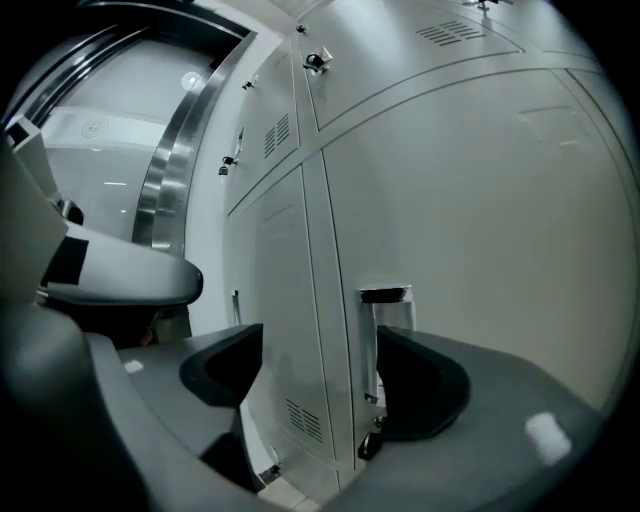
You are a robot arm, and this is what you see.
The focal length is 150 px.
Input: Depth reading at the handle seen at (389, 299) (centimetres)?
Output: 9.7 cm
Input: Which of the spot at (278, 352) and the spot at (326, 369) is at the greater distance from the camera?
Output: The spot at (278, 352)
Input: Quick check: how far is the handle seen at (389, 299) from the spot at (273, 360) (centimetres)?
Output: 19.6 cm
